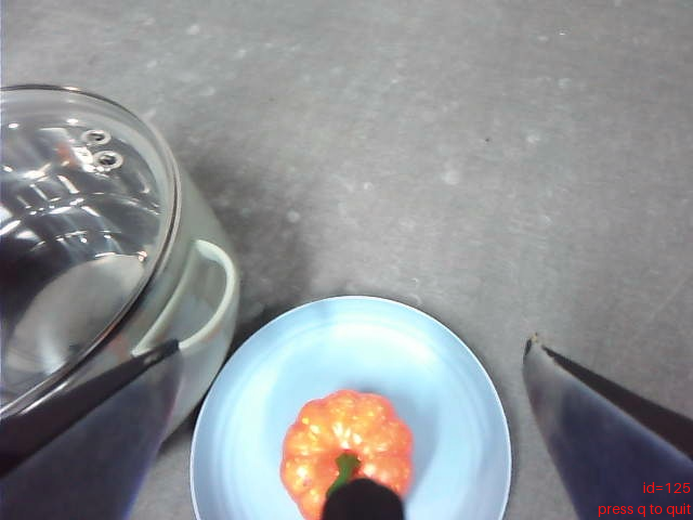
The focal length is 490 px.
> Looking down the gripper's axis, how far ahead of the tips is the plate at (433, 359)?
183 mm
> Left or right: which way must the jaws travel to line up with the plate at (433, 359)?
Right
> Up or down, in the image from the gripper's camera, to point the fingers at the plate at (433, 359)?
Down
